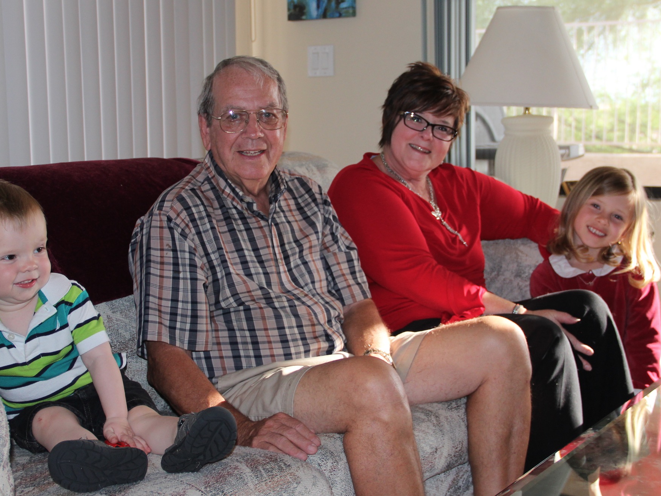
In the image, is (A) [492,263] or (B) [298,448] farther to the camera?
(A) [492,263]

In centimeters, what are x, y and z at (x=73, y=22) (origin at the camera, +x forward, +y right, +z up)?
(224, -87, 77)

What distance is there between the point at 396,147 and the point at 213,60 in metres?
1.35

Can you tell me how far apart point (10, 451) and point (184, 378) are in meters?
0.31

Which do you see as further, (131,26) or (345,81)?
(345,81)

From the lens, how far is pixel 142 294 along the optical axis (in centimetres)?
129

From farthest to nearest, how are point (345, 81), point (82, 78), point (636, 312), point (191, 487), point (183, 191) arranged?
point (345, 81), point (82, 78), point (636, 312), point (183, 191), point (191, 487)

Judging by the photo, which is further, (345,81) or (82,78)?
(345,81)

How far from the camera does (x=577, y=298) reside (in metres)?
1.74

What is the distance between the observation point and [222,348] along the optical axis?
1370 millimetres

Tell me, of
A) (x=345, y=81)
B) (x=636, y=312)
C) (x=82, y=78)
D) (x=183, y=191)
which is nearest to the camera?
(x=183, y=191)

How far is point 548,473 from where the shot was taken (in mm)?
1131

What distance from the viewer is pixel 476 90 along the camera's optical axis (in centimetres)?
235

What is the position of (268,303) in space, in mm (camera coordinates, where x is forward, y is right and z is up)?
(1429, -133, -119)

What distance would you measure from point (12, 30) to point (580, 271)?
6.12ft

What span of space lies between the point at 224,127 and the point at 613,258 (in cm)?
118

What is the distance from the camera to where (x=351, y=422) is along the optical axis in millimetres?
1167

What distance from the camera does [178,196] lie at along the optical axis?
4.56 ft

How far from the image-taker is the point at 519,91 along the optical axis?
2.30 m

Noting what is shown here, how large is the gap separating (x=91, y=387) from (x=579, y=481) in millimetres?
891

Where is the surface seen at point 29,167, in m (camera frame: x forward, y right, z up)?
(1.46, -0.67, 0.18)

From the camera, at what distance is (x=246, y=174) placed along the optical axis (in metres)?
1.48

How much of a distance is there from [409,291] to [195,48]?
1626 mm
